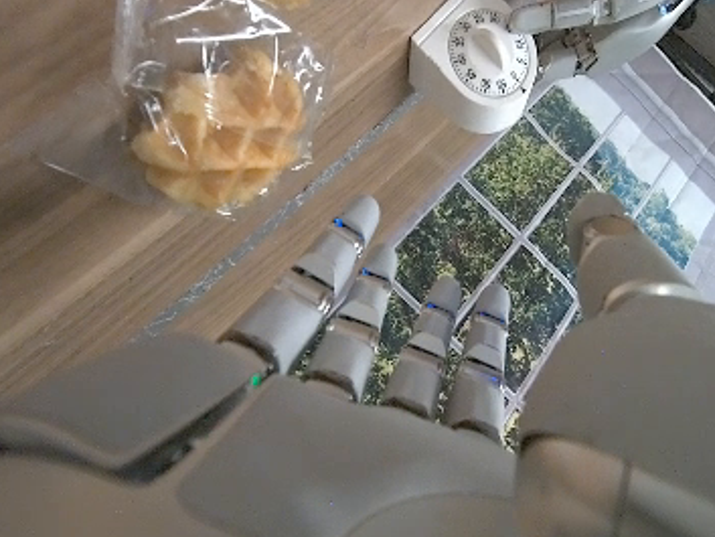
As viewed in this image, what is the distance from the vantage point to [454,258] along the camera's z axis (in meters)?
0.646

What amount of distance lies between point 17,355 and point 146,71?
14.2 centimetres

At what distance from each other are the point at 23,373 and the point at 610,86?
2.892 feet

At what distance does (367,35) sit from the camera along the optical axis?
0.975 ft

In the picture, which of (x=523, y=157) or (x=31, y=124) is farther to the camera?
(x=523, y=157)

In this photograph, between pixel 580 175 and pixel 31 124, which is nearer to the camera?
pixel 31 124

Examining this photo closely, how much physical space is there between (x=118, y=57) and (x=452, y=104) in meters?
0.238

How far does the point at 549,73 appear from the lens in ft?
1.310

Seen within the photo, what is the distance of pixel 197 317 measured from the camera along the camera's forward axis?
352 millimetres

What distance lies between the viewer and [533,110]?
0.739 meters

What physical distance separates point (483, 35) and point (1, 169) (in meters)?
0.292

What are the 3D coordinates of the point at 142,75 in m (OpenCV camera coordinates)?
(-0.074, -0.063, 0.187)

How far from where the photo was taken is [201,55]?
0.198 m

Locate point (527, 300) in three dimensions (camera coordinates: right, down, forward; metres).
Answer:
(0.253, 0.044, 0.633)

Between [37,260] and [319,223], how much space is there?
226 millimetres

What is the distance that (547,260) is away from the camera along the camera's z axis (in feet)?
2.161

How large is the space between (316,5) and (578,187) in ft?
1.955

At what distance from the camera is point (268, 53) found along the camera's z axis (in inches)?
8.70

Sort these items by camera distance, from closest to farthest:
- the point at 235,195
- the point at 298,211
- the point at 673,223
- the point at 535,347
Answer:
1. the point at 235,195
2. the point at 298,211
3. the point at 535,347
4. the point at 673,223

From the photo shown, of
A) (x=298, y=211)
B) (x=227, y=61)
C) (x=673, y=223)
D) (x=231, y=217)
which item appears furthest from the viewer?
(x=673, y=223)

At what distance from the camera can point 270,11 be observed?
216mm

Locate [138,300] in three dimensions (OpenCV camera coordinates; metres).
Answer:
(-0.122, 0.019, 0.288)

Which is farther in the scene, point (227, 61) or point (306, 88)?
point (306, 88)
